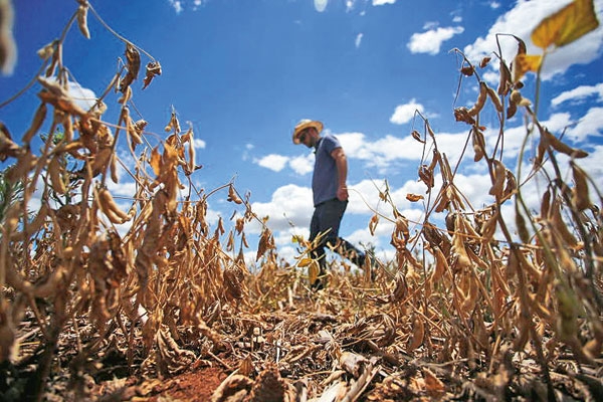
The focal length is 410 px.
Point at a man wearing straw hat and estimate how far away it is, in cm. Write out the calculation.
Position in the image: (326, 195)
Opposite edges: (316, 121), (322, 287)
Apparent size = √((322 - 316)² + (287 - 121)²) = 166 px
Actual size ≈ 168.9 cm
Depth = focal length × actual size / apparent size = 410 × 168.9 / 166 = 417.2 cm
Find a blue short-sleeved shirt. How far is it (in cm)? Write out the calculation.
Position in the image: (325, 170)
Opposite edges: (322, 202), (328, 134)
Apparent size = √((328 - 322)² + (202 - 134)²) = 68 px
Actual size ≈ 70.9 cm
Depth = focal length × actual size / apparent size = 410 × 70.9 / 68 = 427.5 cm
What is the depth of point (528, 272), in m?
1.39
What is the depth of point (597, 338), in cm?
125.7
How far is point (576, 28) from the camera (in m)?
1.24
